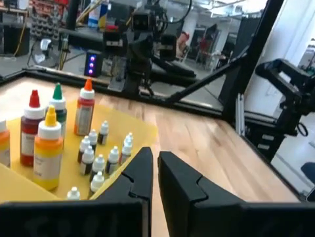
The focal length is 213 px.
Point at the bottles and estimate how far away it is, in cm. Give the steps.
Location: (48, 148)
Endpoints: (34, 147), (62, 149)
Size in the image = √((62 − 34)² + (149 − 147)²) = 28 px
True size ≈ 3.6 cm
Depth = focal length × true size ÷ size in the image = 213 × 3.6 ÷ 28 = 27.4 cm
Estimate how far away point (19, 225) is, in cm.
3.6
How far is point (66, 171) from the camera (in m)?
0.349
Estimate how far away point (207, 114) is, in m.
0.771
